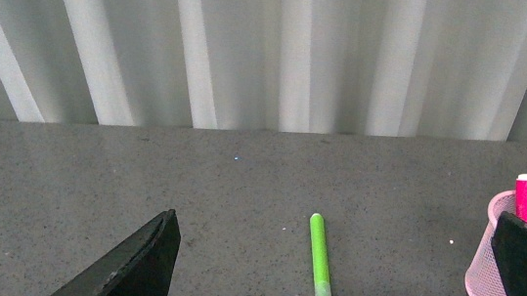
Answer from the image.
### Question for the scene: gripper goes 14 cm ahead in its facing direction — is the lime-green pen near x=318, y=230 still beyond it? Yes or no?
yes

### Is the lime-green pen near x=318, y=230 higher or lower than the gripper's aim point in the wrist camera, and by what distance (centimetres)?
Just 23.8 cm down.

